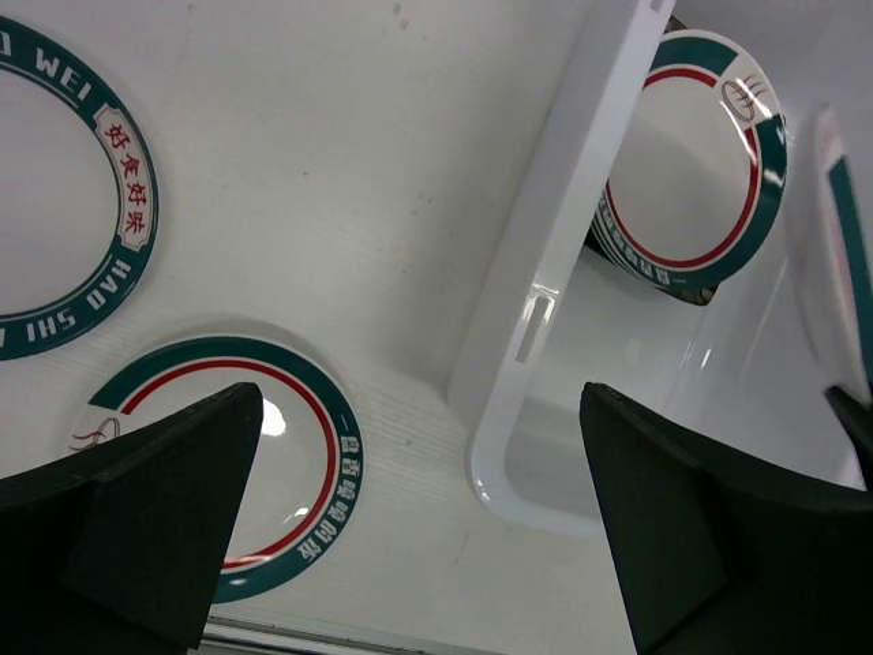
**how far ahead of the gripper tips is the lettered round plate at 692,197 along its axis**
29 cm

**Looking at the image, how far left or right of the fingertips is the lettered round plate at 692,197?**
22 cm to the right

